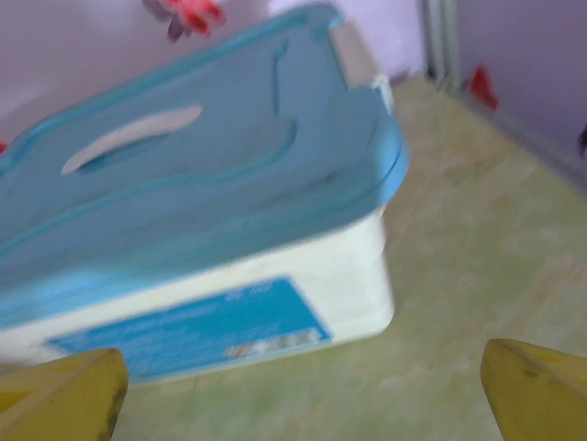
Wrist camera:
1. Is the spot at (386,328) more distant from the camera than 220 millimeters?
Yes.
2. i need the depth for the spot at (415,46)
503 millimeters from the camera.
3. Seen from the camera, which is farther off, the spot at (352,324) or the spot at (203,267)?
My answer is the spot at (352,324).
4. How far off is the spot at (458,356) from whoever took this picture?
It's roughly 250 millimeters from the lens.
5. What's the z-distance of the spot at (348,31) from the camera?
Estimated at 233 millimeters.
